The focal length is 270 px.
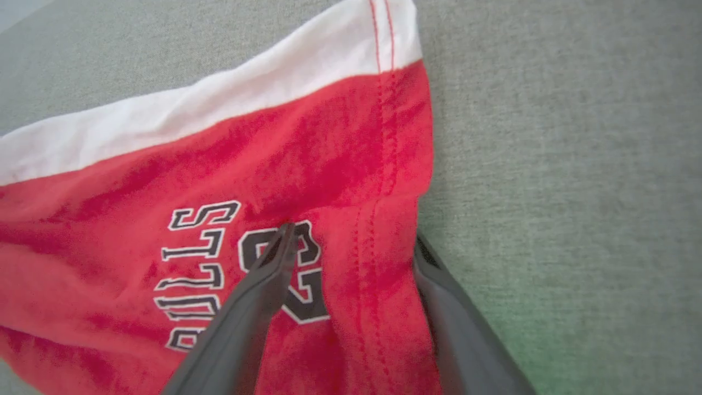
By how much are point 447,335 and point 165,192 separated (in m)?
0.130

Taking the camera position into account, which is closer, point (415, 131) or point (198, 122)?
point (415, 131)

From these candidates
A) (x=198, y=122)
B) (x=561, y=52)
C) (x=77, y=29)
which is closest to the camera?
(x=561, y=52)

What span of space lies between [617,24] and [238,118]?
15.2 cm

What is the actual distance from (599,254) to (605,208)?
1.5cm

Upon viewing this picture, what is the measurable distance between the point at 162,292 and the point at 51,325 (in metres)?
0.072

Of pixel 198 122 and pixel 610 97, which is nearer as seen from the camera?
pixel 610 97

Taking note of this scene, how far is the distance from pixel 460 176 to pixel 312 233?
0.056 meters

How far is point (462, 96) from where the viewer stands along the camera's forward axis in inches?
4.06

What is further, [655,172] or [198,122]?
[198,122]

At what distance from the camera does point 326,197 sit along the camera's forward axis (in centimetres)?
10.7

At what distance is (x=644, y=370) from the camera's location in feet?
0.231

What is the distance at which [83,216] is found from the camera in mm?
132

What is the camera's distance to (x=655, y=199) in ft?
0.262

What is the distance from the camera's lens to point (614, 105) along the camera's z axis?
89 mm

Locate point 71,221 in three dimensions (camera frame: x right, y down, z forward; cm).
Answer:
(-14.3, 0.2, 13.3)

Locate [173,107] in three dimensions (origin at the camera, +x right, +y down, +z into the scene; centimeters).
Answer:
(-8.2, -5.0, 12.3)

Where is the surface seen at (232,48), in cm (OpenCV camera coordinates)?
(-6.2, -8.9, 14.1)

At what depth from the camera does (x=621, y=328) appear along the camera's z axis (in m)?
0.074

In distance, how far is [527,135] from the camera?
0.094 meters

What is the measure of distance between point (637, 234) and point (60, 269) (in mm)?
236

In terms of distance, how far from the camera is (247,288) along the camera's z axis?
76 millimetres

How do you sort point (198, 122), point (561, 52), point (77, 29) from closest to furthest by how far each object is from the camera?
point (561, 52) → point (198, 122) → point (77, 29)
